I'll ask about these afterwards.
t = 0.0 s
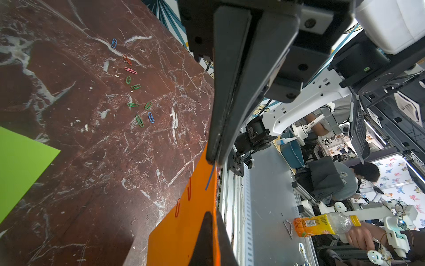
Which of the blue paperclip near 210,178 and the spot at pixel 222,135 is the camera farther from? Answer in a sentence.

Measured from the camera, the farther of the blue paperclip near 210,178 and the spot at pixel 222,135 is the blue paperclip near 210,178.

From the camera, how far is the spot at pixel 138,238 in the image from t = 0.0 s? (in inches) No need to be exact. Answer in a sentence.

The spot at pixel 138,238 in the image from t = 0.0 s appears at a camera distance of 9 in.

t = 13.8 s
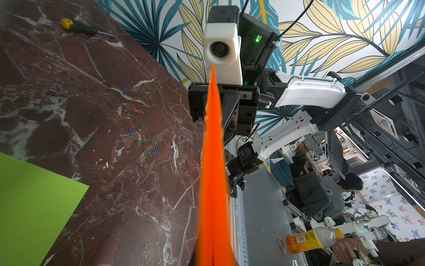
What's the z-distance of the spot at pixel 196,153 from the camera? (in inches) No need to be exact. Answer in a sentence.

The spot at pixel 196,153 has a depth from the camera of 21 in.

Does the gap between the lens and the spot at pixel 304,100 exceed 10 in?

yes

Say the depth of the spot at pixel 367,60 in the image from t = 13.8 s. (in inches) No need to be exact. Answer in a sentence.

The camera sees the spot at pixel 367,60 in the image from t = 13.8 s at a depth of 25 in.

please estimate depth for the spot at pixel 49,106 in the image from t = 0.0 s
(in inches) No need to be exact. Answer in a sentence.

Measured from the camera, the spot at pixel 49,106 in the image from t = 0.0 s is 9 in away.

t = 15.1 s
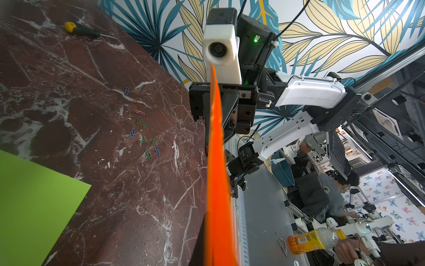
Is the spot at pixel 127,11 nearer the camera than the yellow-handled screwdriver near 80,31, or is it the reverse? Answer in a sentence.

Looking at the spot at pixel 127,11 and the yellow-handled screwdriver near 80,31, the camera sits closer to the yellow-handled screwdriver near 80,31.

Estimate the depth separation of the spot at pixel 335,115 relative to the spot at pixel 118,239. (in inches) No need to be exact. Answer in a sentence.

Along the viewing axis, the spot at pixel 335,115 lies beyond the spot at pixel 118,239 by 5 in.

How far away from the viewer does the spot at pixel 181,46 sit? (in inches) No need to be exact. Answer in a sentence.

The distance between the camera and the spot at pixel 181,46 comes out to 26 in.

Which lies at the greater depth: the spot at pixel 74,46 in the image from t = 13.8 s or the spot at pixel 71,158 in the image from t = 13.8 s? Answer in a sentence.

Checking the spot at pixel 74,46 in the image from t = 13.8 s against the spot at pixel 71,158 in the image from t = 13.8 s, the farther from the camera turns out to be the spot at pixel 74,46 in the image from t = 13.8 s.

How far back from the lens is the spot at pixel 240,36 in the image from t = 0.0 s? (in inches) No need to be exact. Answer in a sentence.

The spot at pixel 240,36 in the image from t = 0.0 s sits 3 in from the camera.

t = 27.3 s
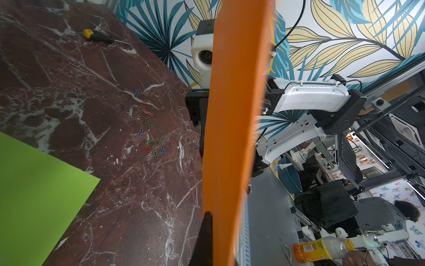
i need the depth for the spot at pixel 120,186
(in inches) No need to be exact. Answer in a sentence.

The camera is separated from the spot at pixel 120,186 by 12 in.

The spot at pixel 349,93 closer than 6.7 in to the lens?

no

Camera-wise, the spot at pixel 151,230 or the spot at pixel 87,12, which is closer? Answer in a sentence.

When the spot at pixel 151,230 and the spot at pixel 87,12 are compared by distance to the camera, the closer is the spot at pixel 151,230.

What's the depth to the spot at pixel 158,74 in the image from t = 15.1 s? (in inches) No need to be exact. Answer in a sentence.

From where the picture was taken, the spot at pixel 158,74 in the image from t = 15.1 s is about 24 in away.

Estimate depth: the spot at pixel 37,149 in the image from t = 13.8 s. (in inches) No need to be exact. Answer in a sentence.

The spot at pixel 37,149 in the image from t = 13.8 s sits 9 in from the camera.

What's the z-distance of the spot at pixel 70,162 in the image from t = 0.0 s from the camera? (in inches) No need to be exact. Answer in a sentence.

In camera coordinates, the spot at pixel 70,162 in the image from t = 0.0 s has a depth of 8 in.

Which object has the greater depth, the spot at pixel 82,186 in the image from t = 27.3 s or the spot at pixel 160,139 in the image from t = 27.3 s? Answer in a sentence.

Of the spot at pixel 82,186 in the image from t = 27.3 s and the spot at pixel 160,139 in the image from t = 27.3 s, the camera is farther from the spot at pixel 160,139 in the image from t = 27.3 s.

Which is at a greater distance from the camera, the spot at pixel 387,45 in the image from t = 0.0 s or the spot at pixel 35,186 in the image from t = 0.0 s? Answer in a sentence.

Of the spot at pixel 387,45 in the image from t = 0.0 s and the spot at pixel 35,186 in the image from t = 0.0 s, the more remote from the camera is the spot at pixel 387,45 in the image from t = 0.0 s.

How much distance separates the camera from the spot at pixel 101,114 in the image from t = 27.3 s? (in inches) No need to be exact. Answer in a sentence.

The distance between the lens and the spot at pixel 101,114 in the image from t = 27.3 s is 14 in.

